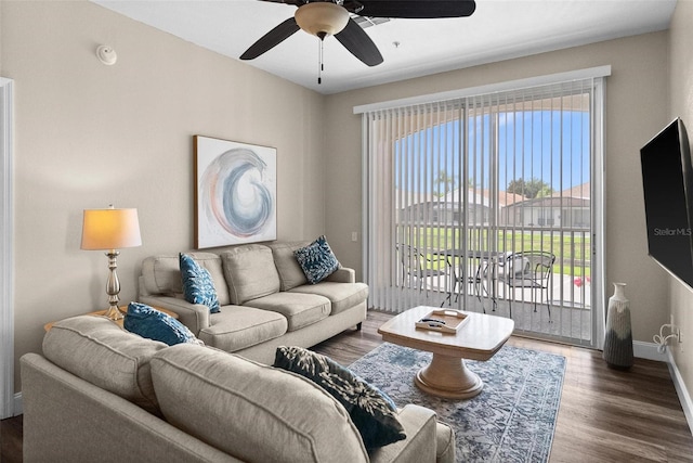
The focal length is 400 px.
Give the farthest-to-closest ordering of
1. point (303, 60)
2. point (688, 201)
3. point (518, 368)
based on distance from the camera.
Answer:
point (303, 60) > point (518, 368) > point (688, 201)

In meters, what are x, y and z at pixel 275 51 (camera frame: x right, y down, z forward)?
(-0.69, -1.76, 3.88)

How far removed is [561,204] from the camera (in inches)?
150

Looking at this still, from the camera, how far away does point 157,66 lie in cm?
337

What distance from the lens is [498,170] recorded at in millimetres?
4121

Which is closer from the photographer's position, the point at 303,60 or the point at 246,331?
the point at 246,331

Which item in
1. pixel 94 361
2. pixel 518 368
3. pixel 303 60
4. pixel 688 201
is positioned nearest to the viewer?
pixel 94 361

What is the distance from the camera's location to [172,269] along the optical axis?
326cm

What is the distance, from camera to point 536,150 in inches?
154

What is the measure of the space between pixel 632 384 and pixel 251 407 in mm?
3192

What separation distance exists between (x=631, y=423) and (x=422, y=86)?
370cm

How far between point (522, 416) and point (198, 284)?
2.44 m

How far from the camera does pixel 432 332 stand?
9.17 feet

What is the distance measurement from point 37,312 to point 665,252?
13.1 ft

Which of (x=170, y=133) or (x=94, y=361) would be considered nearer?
(x=94, y=361)

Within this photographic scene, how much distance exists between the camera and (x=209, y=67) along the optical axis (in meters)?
3.81

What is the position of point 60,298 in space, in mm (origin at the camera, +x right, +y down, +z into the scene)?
(-2019, 473, 2799)

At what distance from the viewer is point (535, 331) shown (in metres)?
4.04

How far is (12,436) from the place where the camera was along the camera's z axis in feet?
7.72

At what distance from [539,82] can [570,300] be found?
2133 millimetres

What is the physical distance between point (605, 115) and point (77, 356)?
167 inches

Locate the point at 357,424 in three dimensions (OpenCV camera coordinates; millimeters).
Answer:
(31, 530, 1091)

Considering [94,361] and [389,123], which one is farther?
[389,123]
